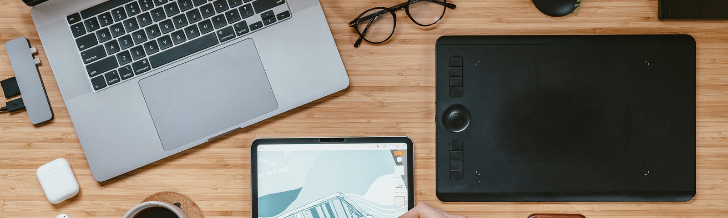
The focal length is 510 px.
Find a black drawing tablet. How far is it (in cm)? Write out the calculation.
Pixel: (566, 118)
Edge pixels: (435, 120), (693, 118)
Size in the image = √((693 − 435)² + (120 − 118)²) = 258 px
True size ≈ 34.4 cm
Depth = focal length × true size ÷ size in the image = 510 × 34.4 ÷ 258 = 68.0 cm
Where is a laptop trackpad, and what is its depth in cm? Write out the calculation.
Pixel: (207, 94)
Edge pixels: (152, 116), (264, 72)
Size in the image = √((264 − 152)² + (116 − 72)²) = 120 px
True size ≈ 15.9 cm
Depth = focal length × true size ÷ size in the image = 510 × 15.9 ÷ 120 = 67.6 cm
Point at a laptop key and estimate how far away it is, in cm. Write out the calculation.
Pixel: (183, 50)
Edge pixels: (151, 62), (216, 38)
Size in the image = √((216 − 151)² + (62 − 38)²) = 69 px
True size ≈ 9.1 cm
Depth = focal length × true size ÷ size in the image = 510 × 9.1 ÷ 69 = 67.3 cm
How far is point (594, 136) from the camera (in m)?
0.675
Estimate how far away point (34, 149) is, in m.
0.697
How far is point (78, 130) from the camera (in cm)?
66.4
